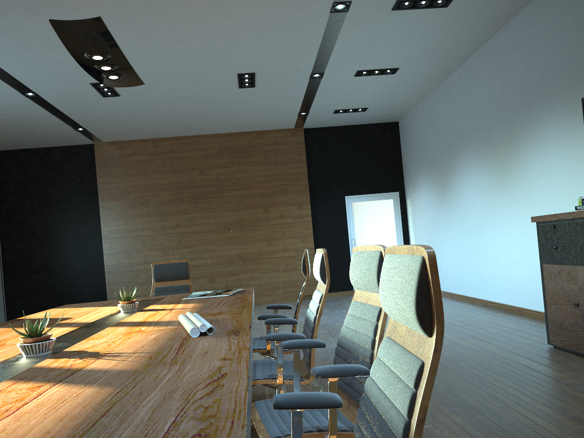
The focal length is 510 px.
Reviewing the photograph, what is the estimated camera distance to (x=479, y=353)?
4717 mm

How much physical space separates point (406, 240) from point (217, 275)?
165 inches

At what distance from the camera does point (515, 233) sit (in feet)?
21.7

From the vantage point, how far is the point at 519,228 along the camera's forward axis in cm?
649

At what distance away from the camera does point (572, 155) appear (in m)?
5.31

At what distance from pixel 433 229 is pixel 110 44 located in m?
7.49

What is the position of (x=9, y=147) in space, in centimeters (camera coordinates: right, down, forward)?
(-578, -195, 1035)

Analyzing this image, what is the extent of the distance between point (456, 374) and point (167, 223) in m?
7.81

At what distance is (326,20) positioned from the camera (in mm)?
5820

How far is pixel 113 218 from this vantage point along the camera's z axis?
10.6 metres

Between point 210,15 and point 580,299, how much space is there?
4556mm

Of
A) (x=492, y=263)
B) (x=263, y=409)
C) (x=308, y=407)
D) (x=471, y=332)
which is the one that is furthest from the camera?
(x=492, y=263)

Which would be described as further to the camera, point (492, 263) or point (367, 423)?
point (492, 263)

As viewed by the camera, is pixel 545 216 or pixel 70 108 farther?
pixel 70 108

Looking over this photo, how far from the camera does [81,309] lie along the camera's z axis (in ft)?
13.3

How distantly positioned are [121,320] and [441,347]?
2440 millimetres

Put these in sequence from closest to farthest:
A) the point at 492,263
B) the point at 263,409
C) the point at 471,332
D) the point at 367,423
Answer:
the point at 367,423, the point at 263,409, the point at 471,332, the point at 492,263

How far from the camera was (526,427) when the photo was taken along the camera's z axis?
2.89 m

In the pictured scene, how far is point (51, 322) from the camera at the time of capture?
331 cm

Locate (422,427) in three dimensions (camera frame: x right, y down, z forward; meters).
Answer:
(0.28, 0.39, 1.07)

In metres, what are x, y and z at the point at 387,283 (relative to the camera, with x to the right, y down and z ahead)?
(0.26, 0.11, 1.38)

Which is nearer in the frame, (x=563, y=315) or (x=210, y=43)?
(x=563, y=315)

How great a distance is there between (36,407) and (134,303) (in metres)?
2.38
